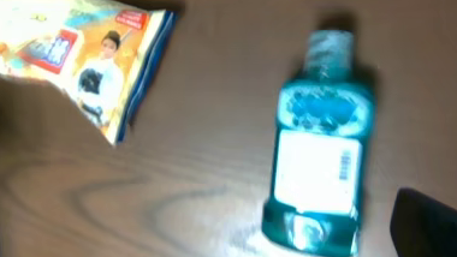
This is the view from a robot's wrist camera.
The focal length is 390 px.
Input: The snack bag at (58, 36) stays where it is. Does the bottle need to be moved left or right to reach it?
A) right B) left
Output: B
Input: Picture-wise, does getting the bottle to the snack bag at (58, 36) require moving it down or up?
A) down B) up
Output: B
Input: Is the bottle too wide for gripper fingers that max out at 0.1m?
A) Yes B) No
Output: B
